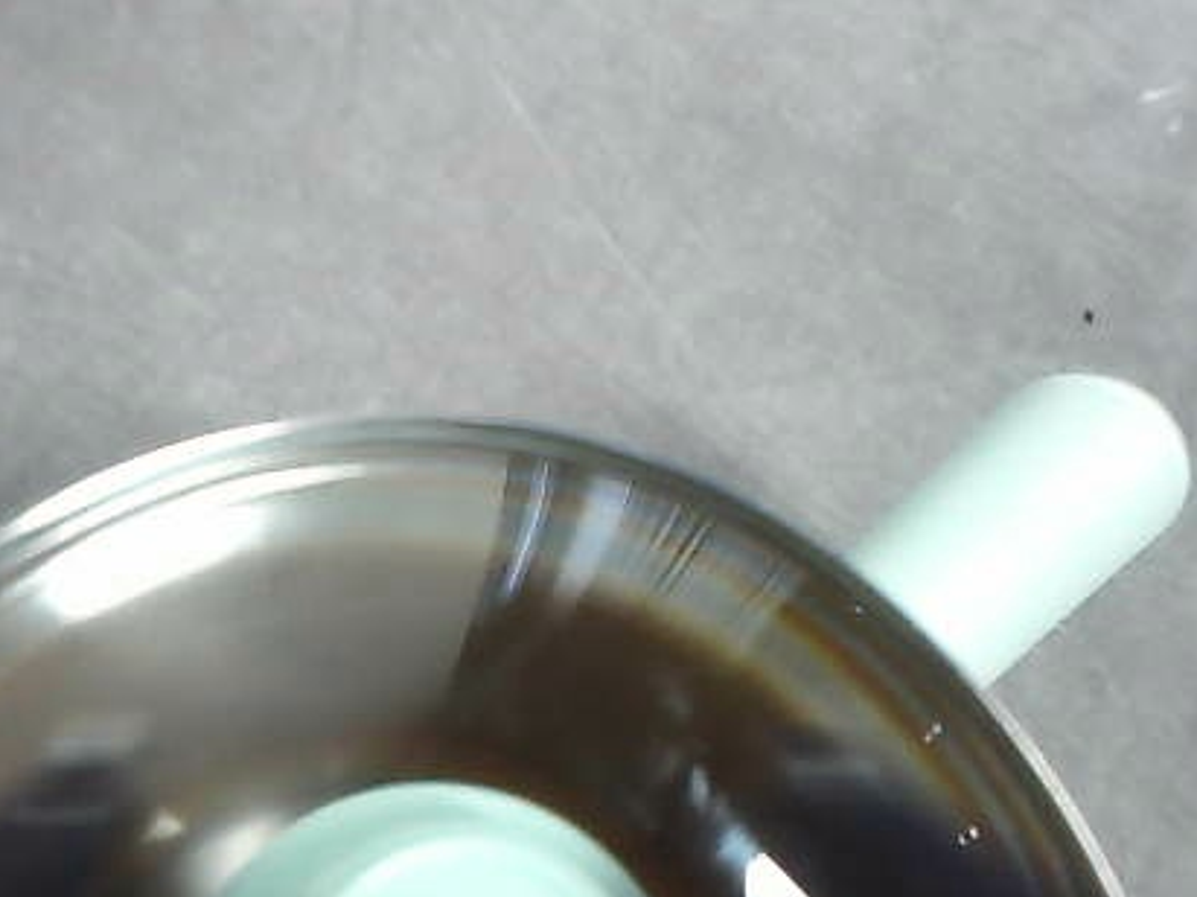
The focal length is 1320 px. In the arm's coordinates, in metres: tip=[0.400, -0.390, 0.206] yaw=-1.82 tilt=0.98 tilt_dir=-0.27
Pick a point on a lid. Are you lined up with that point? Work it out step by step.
Lid: at (467, 703)
Where the gripper would land if lowered straight down: (469, 776)
Error right in the picture ≈ 0.001 m
Error up in the picture ≈ 0.025 m
Picture right, in the arm's axes = (cos(yaw), sin(yaw)) = (cos(-1.82), sin(-1.82)) = (-0.247, -0.969)
Picture up, in the arm's axes = (-sin(yaw), cos(yaw)) = (0.969, -0.247)
Move = error right × picture right + error up × picture up = 0.001 × (-0.247, -0.969) + 0.025 × (0.969, -0.247) = (0.024, -0.007) m
Target = tip + move = (0.400, -0.390) + (0.024, -0.007) = (0.424, -0.397) m
Length of the move = √(0.024² + (-0.007)²) = 0.025 m
Lined up (within 0.02 m)? 0.025 ≥ 0.02, so no
